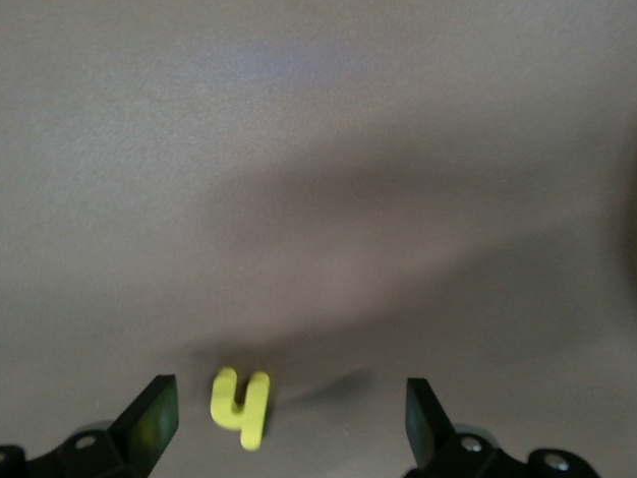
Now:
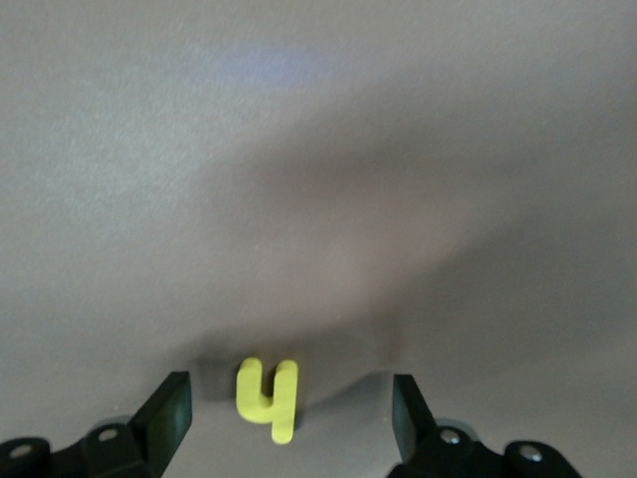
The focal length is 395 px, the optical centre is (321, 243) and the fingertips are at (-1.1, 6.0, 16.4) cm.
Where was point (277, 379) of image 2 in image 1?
[249, 389]
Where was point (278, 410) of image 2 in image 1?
[248, 417]
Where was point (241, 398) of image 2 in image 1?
[215, 405]
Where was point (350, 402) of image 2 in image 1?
[318, 410]
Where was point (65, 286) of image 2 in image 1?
[61, 289]
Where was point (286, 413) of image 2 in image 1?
[255, 420]
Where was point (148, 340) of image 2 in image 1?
[134, 344]
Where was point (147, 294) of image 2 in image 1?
[137, 302]
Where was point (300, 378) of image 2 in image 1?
[271, 388]
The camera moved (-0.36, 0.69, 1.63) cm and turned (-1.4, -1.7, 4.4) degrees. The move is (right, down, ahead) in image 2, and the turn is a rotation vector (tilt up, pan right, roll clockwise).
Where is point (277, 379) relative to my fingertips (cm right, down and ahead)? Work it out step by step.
Same point in image 1: (249, 389)
Lens distortion: small
Corrected for the turn = (249, 389) rotated by (1.4, 1.7, -4.4) degrees = (272, 382)
Parallax in x = 272 - 277 = -5 px, too small to triangulate
Estimated depth ≈ 15.1 cm
Right of the camera = (x - centre x) · depth / focal length = (277 - 321) · 15.1 / 395 = -1.7 cm
Down from the camera = (y - centre y) · depth / focal length = (379 - 243) · 15.1 / 395 = 5.2 cm
Offset = (right, down, depth) - fingertips = (-1.7, 5.2, 15.1) - (-1.1, 6.0, 16.4) = (-0.6, -0.8, -1.3) cm
Would the fingertips close on that exact spot? yes
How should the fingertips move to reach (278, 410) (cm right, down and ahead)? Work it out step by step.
Same point in image 1: (248, 417)
Lens distortion: small
Corrected for the turn = (248, 417) rotated by (1.4, 1.7, -4.4) degrees = (274, 409)
Parallax in x = 274 - 278 = -4 px, too small to triangulate
Estimated depth ≈ 15.4 cm
Right of the camera = (x - centre x) · depth / focal length = (278 - 321) · 15.4 / 395 = -1.7 cm
Down from the camera = (y - centre y) · depth / focal length = (410 - 243) · 15.4 / 395 = 6.5 cm
Offset = (right, down, depth) - fingertips = (-1.7, 6.5, 15.4) - (-1.1, 6.0, 16.4) = (-0.6, 0.5, -1.0) cm
Would the fingertips close on that exact spot? yes
